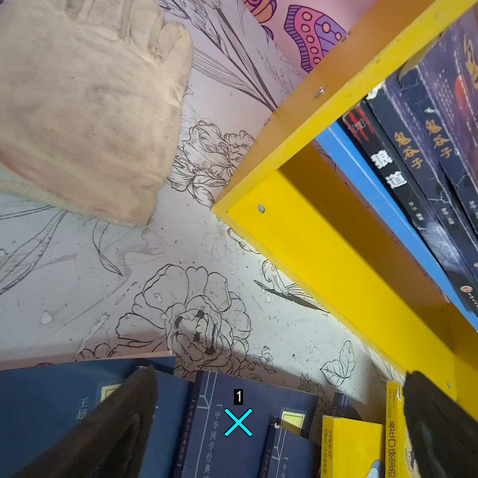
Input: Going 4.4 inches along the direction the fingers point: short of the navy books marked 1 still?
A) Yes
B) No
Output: B
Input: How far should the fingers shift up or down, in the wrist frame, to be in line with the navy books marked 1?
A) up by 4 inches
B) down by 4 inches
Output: B
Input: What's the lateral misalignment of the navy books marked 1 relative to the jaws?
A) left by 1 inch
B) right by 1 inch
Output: A
